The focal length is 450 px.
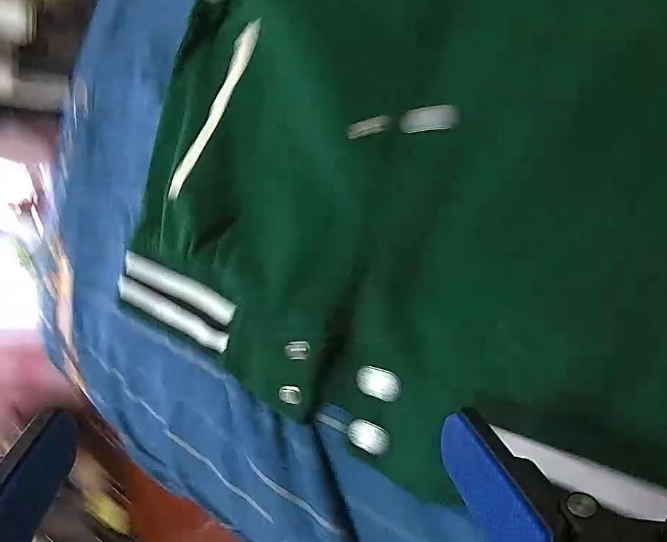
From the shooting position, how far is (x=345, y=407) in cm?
21.5

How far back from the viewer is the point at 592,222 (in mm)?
146

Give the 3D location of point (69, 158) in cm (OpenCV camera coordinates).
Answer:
(-45.3, -20.1, 66.3)

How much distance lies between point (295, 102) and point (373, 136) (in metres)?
0.067

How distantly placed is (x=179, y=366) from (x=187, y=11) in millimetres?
385

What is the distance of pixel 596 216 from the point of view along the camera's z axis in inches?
5.71

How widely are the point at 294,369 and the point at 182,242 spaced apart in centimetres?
13.3

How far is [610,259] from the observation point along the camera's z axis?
141 mm

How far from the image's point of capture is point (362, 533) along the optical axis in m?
0.202

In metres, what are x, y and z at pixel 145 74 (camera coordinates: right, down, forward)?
(-0.221, -0.244, 0.474)

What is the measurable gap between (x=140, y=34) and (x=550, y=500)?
2.150ft

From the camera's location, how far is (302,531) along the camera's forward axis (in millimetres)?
224

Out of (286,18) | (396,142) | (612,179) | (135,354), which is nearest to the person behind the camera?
(612,179)

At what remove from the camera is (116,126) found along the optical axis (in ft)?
1.700

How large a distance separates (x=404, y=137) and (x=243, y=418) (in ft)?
0.630

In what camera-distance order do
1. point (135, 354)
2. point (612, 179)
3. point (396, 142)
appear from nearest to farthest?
point (612, 179) → point (396, 142) → point (135, 354)

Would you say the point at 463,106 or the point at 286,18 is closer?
the point at 463,106

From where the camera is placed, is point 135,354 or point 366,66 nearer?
point 366,66

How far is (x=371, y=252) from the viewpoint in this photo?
209 millimetres

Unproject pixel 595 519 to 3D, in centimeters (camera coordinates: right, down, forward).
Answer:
(5.2, 4.5, 6.4)

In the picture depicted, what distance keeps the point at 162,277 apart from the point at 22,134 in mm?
1461

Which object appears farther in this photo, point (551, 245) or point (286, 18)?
point (286, 18)

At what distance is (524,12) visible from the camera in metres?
0.161
